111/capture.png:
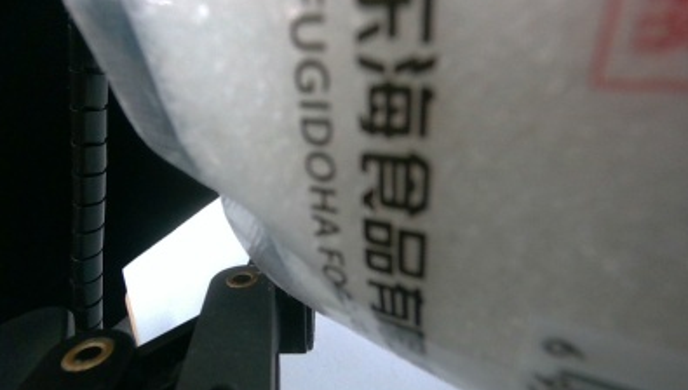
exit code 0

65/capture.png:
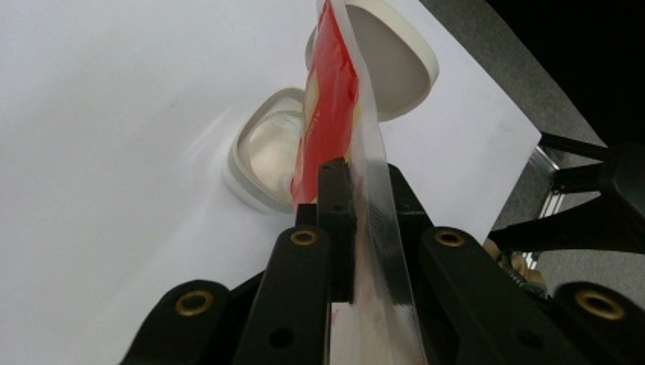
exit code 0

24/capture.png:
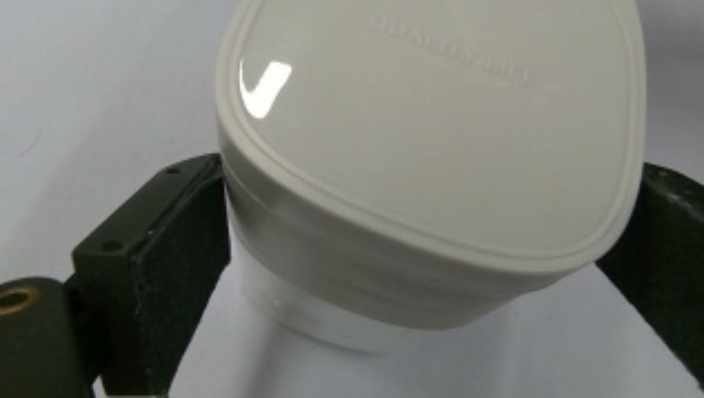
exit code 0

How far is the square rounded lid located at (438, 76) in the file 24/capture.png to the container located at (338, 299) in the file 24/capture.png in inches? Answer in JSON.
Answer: {"answer_in": 1.7}
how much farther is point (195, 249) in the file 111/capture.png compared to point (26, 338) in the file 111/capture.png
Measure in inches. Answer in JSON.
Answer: {"answer_in": 4.9}
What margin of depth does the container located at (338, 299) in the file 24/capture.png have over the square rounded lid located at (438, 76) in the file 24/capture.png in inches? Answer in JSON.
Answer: {"answer_in": 0.8}
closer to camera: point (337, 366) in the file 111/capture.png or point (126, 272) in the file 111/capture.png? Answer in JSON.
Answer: {"answer": "point (337, 366) in the file 111/capture.png"}
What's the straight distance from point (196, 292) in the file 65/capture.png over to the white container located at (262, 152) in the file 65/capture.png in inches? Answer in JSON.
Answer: {"answer_in": 10.2}
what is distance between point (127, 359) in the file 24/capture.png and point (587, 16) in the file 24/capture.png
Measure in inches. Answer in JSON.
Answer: {"answer_in": 3.5}
